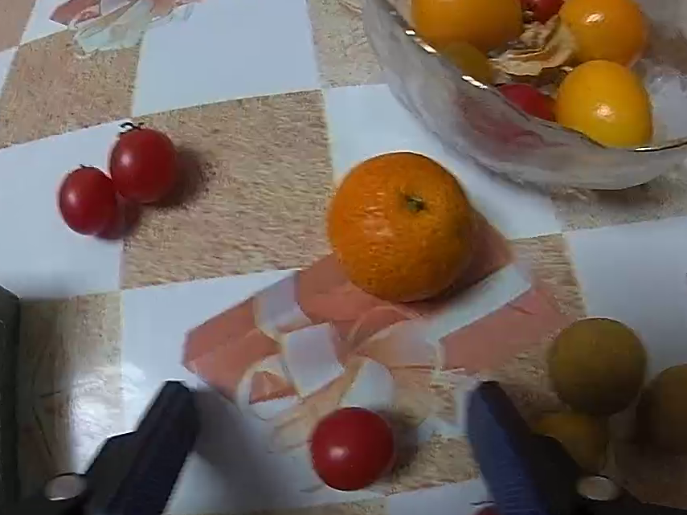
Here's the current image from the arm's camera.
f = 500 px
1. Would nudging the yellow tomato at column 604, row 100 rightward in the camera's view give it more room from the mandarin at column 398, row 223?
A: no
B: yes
B
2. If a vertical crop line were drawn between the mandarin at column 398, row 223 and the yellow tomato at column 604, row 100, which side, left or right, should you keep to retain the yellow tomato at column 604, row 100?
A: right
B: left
A
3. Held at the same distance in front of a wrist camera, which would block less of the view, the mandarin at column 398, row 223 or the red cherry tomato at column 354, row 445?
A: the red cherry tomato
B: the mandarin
A
